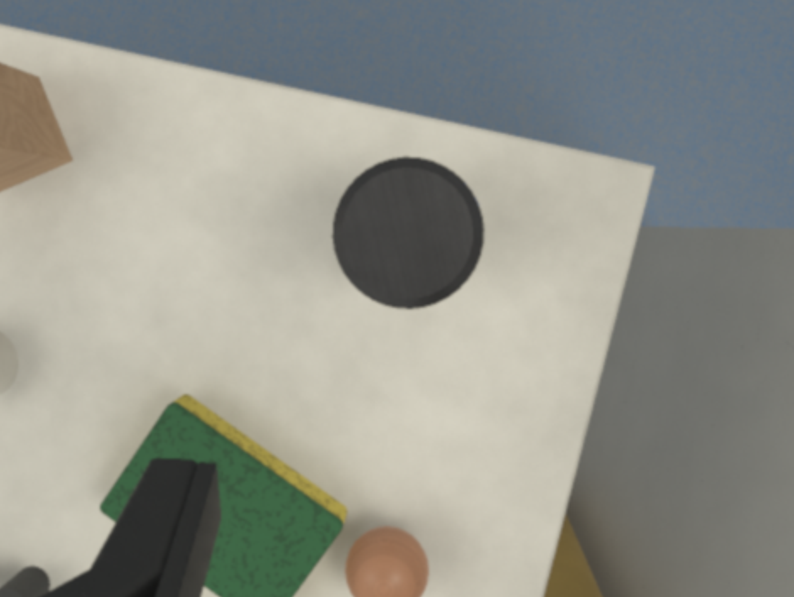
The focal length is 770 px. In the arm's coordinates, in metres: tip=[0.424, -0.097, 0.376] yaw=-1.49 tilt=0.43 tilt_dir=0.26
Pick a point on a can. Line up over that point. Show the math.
Can: pixel (407, 232)
Going straight down, the gripper lands at: (478, 295)
Offset right in the image ≈ -0.033 m
Offset up in the image ≈ 0.032 m
Image right, in the arm's axes = (cos(yaw), sin(yaw)) = (cos(-1.49), sin(-1.49)) = (0.081, -0.997)
Image up, in the arm's axes = (-sin(yaw), cos(yaw)) = (0.997, 0.081)
Move = offset right * image right + offset up * image up = -0.033 * (0.081, -0.997) + 0.032 * (0.997, 0.081) = (0.029, 0.035) m
Target = tip + move = (0.424, -0.097) + (0.029, 0.035) = (0.453, -0.062) m
Distance to move = sqrt(0.029^2 + 0.035^2) = 0.045 m
Lined up before the move (within 0.02 m)? 0.045 >= 0.02, so no
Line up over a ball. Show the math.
Ball: pixel (387, 570)
Going straight down, the gripper lands at: (478, 295)
Offset right in the image ≈ -0.038 m
Offset up in the image ≈ -0.132 m
Image right, in the arm's axes = (cos(yaw), sin(yaw)) = (cos(-1.49), sin(-1.49)) = (0.081, -0.997)
Image up, in the arm's axes = (-sin(yaw), cos(yaw)) = (0.997, 0.081)
Move = offset right * image right + offset up * image up = -0.038 * (0.081, -0.997) + (-0.132) * (0.997, 0.081) = (-0.135, 0.027) m
Target = tip + move = (0.424, -0.097) + (-0.135, 0.027) = (0.289, -0.070) m
Distance to move = sqrt((-0.135)^2 + 0.027^2) = 0.138 m
Lined up before the move (within 0.02 m)? 0.138 >= 0.02, so no
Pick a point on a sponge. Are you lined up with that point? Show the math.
Sponge: pixel (255, 509)
Going straight down, the gripper lands at: (478, 295)
Offset right in the image ≈ -0.107 m
Offset up in the image ≈ -0.113 m
Image right, in the arm's axes = (cos(yaw), sin(yaw)) = (cos(-1.49), sin(-1.49)) = (0.081, -0.997)
Image up, in the arm's axes = (-sin(yaw), cos(yaw)) = (0.997, 0.081)
Move = offset right * image right + offset up * image up = -0.107 * (0.081, -0.997) + (-0.113) * (0.997, 0.081) = (-0.121, 0.098) m
Target = tip + move = (0.424, -0.097) + (-0.121, 0.098) = (0.303, 0.001) m
Distance to move = sqrt((-0.121)^2 + 0.098^2) = 0.156 m
Lined up (within 0.02 m)? 0.156 >= 0.02, so no
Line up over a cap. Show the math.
Cap: pixel (19, 591)
Going straight down, the gripper lands at: (478, 295)
Offset right in the image ≈ -0.233 m
Offset up in the image ≈ -0.167 m
Image right, in the arm's axes = (cos(yaw), sin(yaw)) = (cos(-1.49), sin(-1.49)) = (0.081, -0.997)
Image up, in the arm's axes = (-sin(yaw), cos(yaw)) = (0.997, 0.081)
Move = offset right * image right + offset up * image up = -0.233 * (0.081, -0.997) + (-0.167) * (0.997, 0.081) = (-0.185, 0.219) m
Target = tip + move = (0.424, -0.097) + (-0.185, 0.219) = (0.239, 0.122) m
Distance to move = sqrt((-0.185)^2 + 0.219^2) = 0.287 m
Lined up before the move (within 0.02 m)? 0.287 >= 0.02, so no
